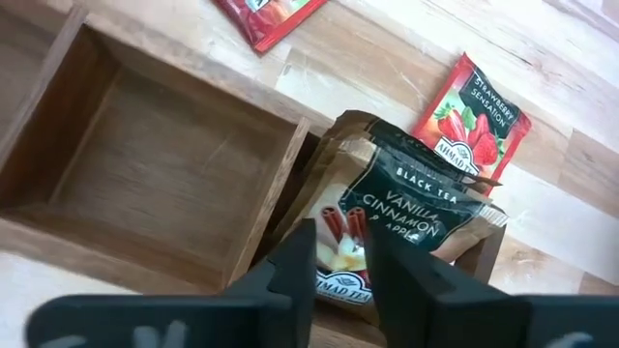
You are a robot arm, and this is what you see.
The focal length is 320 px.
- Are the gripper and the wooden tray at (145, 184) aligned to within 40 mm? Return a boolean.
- false
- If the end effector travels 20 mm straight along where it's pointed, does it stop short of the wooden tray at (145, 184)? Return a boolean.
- true
